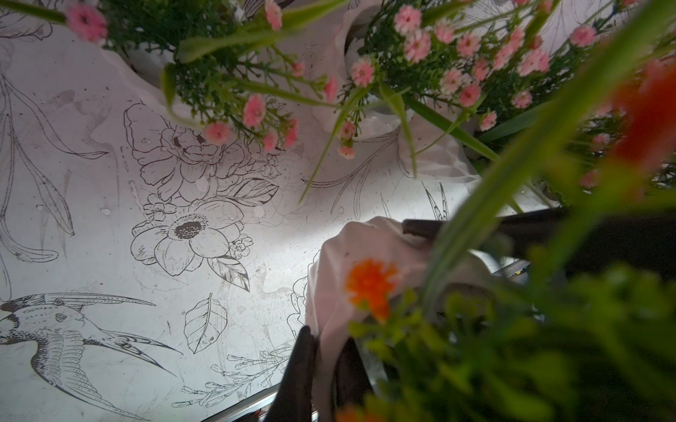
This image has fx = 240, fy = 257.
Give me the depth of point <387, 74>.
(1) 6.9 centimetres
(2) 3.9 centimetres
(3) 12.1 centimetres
(3) 12.1 centimetres
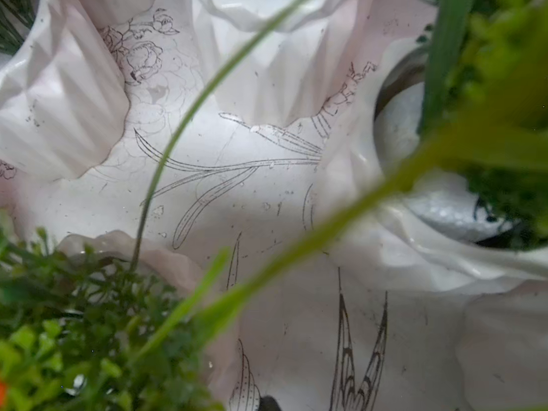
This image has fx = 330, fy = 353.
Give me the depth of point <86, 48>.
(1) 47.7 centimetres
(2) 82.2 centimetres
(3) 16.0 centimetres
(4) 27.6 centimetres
(3) 16.0 centimetres
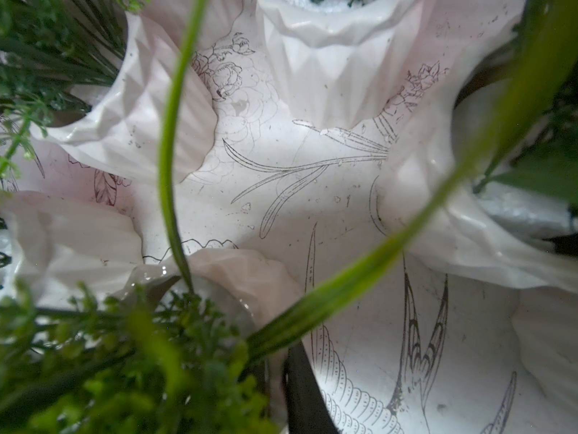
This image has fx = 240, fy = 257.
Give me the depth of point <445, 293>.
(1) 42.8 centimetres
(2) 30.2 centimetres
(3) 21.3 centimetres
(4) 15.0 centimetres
(4) 15.0 centimetres
